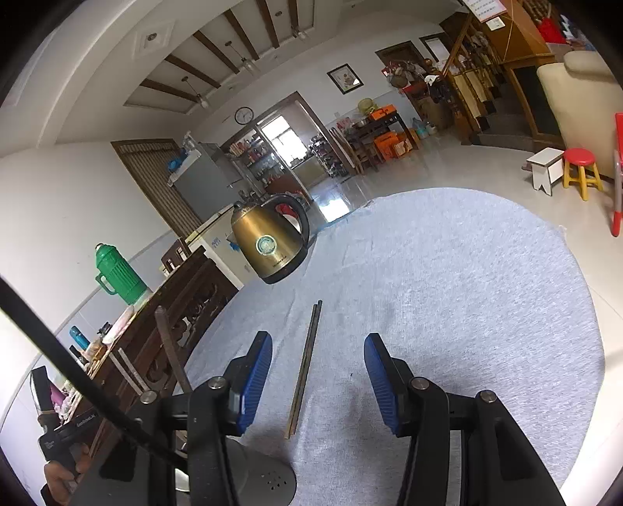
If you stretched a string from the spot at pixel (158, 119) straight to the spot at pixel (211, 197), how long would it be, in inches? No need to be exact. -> About 67 in
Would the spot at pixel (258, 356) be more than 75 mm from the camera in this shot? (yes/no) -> Yes
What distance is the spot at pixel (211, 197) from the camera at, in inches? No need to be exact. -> About 111 in
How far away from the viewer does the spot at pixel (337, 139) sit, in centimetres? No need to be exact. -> About 413 cm
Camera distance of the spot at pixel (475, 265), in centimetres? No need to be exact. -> About 28 cm
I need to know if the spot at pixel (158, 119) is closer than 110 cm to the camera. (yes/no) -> No
